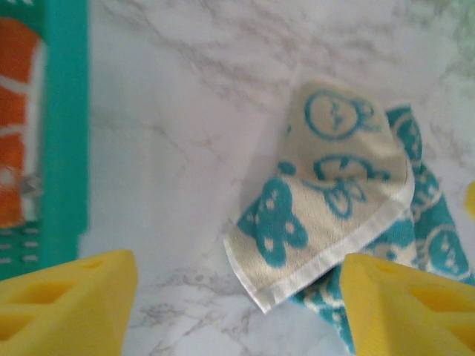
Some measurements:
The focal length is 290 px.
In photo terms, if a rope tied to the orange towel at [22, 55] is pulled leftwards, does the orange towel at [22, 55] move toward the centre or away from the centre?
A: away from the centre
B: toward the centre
A
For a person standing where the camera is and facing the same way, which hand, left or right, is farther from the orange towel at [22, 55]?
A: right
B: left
A
